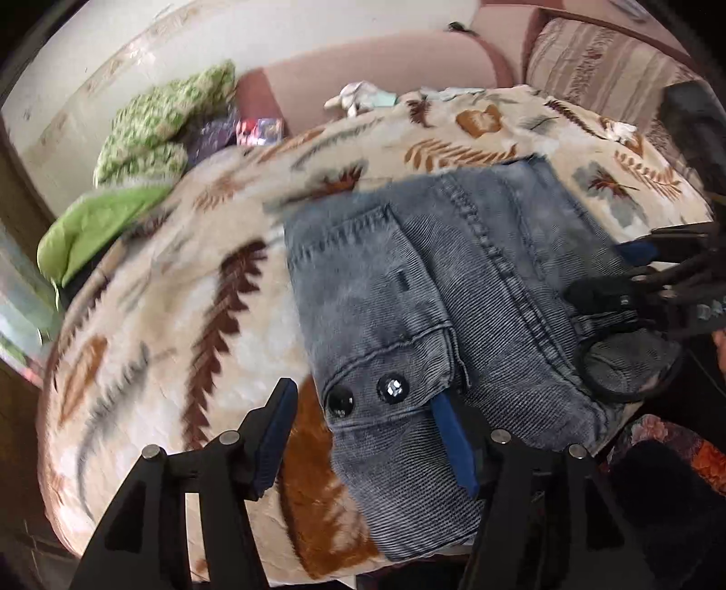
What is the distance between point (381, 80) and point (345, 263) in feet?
2.11

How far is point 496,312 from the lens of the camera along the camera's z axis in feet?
0.37

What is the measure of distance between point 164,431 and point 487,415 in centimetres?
21.5

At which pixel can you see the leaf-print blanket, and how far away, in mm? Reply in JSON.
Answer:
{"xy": [172, 345], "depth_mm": 204}

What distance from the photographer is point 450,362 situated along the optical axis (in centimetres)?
10.7

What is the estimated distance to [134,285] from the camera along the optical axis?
1.001 feet

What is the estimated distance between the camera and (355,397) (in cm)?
11.9

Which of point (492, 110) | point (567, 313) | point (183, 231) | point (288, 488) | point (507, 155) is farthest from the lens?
point (492, 110)

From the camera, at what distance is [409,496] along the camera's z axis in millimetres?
89

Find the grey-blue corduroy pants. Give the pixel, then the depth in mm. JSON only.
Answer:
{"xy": [454, 289], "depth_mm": 124}

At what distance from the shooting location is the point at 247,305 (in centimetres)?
21.4

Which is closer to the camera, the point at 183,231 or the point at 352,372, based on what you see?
the point at 352,372

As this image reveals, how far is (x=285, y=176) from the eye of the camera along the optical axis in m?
0.37

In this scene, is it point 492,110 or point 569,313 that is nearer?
point 569,313

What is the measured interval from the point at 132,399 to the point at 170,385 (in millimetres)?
58

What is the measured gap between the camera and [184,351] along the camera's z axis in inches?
7.82

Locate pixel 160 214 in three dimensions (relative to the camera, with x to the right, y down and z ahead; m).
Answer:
(-0.406, -0.196, 0.429)

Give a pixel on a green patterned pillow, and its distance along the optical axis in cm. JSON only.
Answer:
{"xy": [167, 122], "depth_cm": 40.0}

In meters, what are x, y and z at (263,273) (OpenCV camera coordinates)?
(-0.086, -0.033, 0.232)
